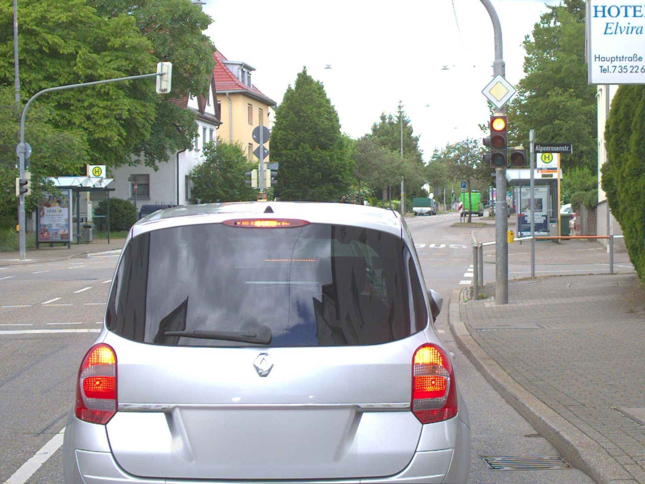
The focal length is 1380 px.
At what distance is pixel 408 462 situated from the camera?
5.24 meters

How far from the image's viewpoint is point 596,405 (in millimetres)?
10277

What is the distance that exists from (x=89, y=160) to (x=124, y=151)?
326cm

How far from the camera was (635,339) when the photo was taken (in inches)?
597

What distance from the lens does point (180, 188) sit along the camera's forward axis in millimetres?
79331

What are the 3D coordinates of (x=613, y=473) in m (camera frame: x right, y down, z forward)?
(1.66, 1.32, 7.89)

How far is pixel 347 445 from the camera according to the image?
5246mm

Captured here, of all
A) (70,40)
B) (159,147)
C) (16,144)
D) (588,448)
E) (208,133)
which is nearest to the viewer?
(588,448)

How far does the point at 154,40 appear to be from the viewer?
63833 mm

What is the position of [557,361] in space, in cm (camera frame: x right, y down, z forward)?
(229, 115, 1342)

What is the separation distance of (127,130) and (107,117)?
105cm

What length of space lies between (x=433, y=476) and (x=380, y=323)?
0.61 m

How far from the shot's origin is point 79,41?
64342 mm

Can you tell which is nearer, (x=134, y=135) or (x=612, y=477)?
(x=612, y=477)

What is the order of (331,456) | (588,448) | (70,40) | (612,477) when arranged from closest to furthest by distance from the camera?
1. (331,456)
2. (612,477)
3. (588,448)
4. (70,40)

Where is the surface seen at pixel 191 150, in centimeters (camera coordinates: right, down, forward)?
(-755, -524, 7960)

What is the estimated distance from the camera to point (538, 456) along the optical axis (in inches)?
349

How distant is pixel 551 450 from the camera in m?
8.99

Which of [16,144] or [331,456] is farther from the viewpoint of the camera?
[16,144]

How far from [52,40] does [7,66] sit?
254cm

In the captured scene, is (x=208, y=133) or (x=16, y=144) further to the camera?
(x=208, y=133)

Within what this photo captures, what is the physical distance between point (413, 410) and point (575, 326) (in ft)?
42.1

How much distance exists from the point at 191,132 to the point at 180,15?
31.8 ft
